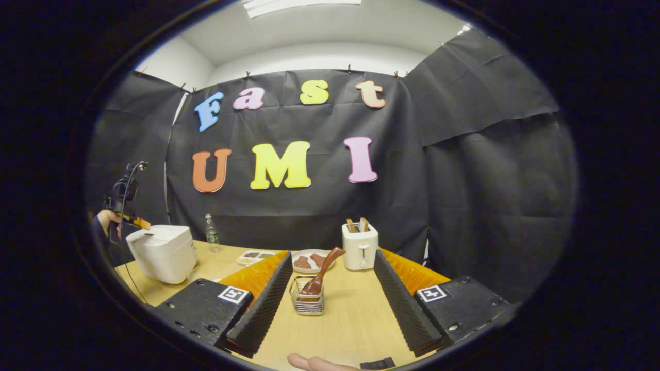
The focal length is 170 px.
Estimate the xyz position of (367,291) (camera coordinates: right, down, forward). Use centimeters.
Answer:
(11.5, 35.9, 41.2)

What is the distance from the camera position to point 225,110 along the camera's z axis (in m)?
0.889

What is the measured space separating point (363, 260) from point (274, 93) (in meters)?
1.244

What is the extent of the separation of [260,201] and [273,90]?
0.876 meters

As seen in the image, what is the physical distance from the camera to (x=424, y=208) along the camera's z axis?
0.935 metres

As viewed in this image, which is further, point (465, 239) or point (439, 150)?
point (439, 150)

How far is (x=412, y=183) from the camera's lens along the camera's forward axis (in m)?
0.942

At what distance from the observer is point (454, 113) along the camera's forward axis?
0.610 metres

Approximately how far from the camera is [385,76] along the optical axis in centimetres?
98.8

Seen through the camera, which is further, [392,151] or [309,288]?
[392,151]

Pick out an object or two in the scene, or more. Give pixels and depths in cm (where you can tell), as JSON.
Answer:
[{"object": "wire chopstick holder", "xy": [306, 303]}, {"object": "rice cooker", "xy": [162, 252]}, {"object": "wooden spoon", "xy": [320, 275], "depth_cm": 36.9}]

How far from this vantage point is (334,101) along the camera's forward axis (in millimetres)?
981

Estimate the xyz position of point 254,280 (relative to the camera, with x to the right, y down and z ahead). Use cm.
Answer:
(-5.3, 7.2, 9.0)

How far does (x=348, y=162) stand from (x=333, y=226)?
433 millimetres

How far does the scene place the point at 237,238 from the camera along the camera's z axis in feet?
2.845

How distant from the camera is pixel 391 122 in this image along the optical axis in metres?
0.943

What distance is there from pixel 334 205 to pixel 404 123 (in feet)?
2.510

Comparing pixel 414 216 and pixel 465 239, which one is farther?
pixel 414 216
